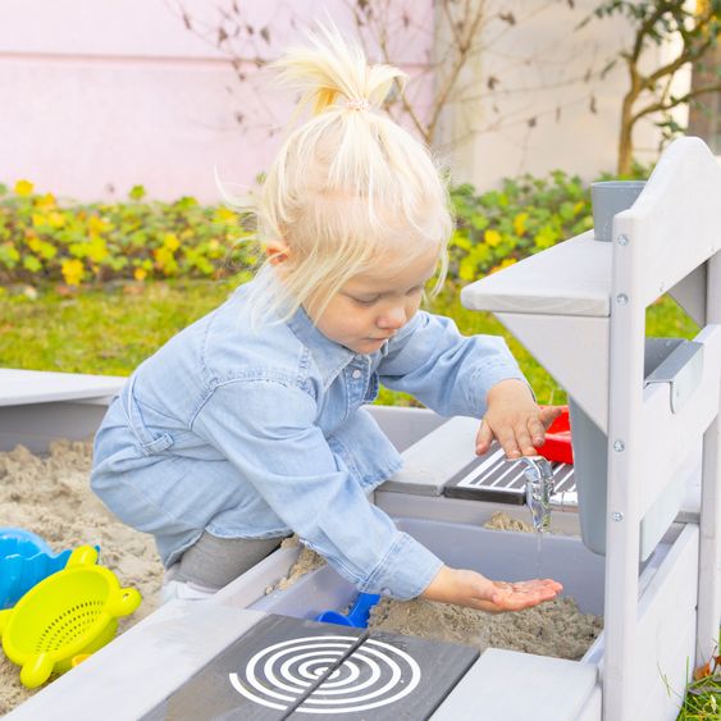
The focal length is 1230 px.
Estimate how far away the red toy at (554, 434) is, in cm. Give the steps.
Endpoints: (561, 407), (566, 464)
Actual size ≈ 10.7 cm
Apparent size = √((566 - 561)² + (464 - 407)²) = 57 px
Depth = focal length · actual size / apparent size = 1230 · 10.7 / 57 = 230.9 cm
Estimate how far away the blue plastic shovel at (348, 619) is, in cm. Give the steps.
Endpoints: (316, 617), (368, 625)
Actual size ≈ 8.1 cm
Apparent size = √((368 - 316)² + (625 - 617)²) = 53 px
Depth = focal length · actual size / apparent size = 1230 · 8.1 / 53 = 188.0 cm
